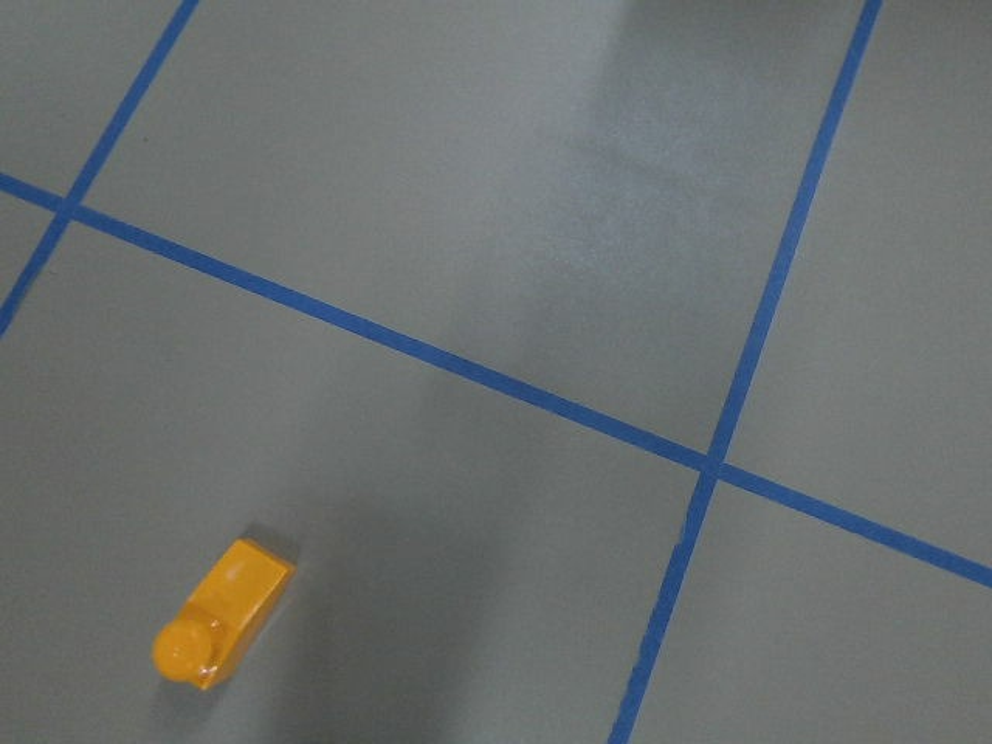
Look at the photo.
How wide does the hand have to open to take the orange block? Approximately 3.6 centimetres.
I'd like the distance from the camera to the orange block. Approximately 32.2 centimetres.
